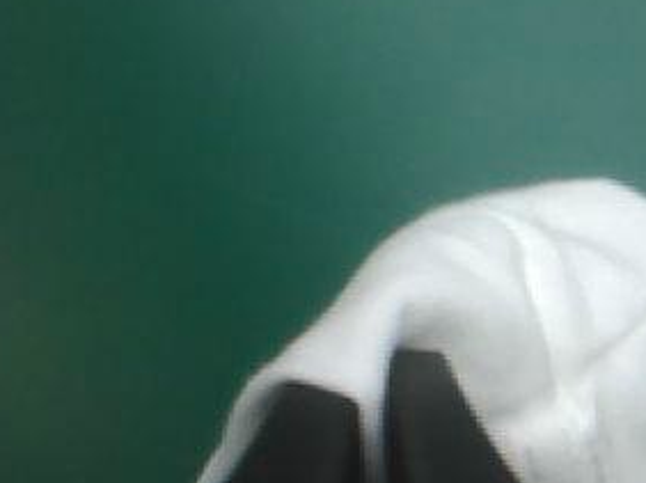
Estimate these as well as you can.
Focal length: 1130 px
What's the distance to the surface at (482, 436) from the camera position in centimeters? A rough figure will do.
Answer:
10 centimetres from the camera.
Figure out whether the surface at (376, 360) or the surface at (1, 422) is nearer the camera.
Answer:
The surface at (376, 360).
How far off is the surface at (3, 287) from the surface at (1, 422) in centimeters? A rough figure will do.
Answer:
Roughly 6 centimetres in a straight line.
